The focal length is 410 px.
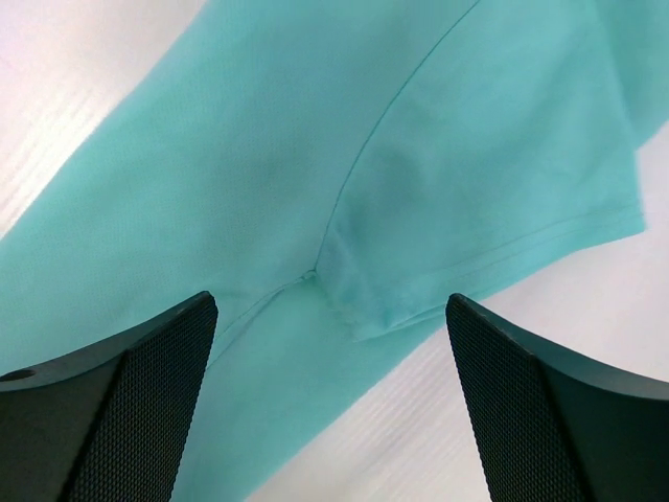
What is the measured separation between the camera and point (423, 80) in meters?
0.177

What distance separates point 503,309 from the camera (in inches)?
8.44

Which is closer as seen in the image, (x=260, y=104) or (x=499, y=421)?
(x=499, y=421)

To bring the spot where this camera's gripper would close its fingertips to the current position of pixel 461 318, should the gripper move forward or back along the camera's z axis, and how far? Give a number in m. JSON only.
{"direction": "back", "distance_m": 0.019}

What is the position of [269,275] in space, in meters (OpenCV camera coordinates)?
(-0.032, 0.012, 0.194)

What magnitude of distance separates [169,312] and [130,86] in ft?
0.364

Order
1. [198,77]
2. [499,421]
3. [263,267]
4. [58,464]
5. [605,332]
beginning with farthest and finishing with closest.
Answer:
1. [605,332]
2. [263,267]
3. [198,77]
4. [499,421]
5. [58,464]

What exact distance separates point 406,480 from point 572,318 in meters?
0.132

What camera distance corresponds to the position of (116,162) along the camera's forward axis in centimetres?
17.5

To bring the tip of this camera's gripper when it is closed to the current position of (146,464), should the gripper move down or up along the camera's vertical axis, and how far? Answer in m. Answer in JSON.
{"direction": "down", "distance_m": 0.032}

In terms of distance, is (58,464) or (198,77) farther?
(198,77)

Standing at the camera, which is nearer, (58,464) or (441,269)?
(58,464)

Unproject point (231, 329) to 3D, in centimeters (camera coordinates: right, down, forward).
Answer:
(-5.1, 3.9, 19.9)

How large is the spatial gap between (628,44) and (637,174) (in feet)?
0.197

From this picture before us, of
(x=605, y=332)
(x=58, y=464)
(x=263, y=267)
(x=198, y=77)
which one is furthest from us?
(x=605, y=332)

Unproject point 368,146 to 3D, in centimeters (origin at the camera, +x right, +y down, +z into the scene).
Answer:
(1.4, -4.6, 18.3)

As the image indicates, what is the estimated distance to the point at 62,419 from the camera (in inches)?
2.60

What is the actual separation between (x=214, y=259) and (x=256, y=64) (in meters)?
0.087

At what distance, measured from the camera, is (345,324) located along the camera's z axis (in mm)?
206

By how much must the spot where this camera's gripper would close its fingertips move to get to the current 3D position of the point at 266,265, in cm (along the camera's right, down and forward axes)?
(-3.0, -1.1, 4.3)

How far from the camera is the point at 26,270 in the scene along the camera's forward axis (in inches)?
7.23

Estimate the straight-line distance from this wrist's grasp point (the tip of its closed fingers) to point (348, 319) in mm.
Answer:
59

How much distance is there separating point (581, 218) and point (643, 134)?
0.049 meters

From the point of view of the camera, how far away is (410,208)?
0.191 m

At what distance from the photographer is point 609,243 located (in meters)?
0.210

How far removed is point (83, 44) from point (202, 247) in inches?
3.84

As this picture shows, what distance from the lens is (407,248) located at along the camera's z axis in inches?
7.70
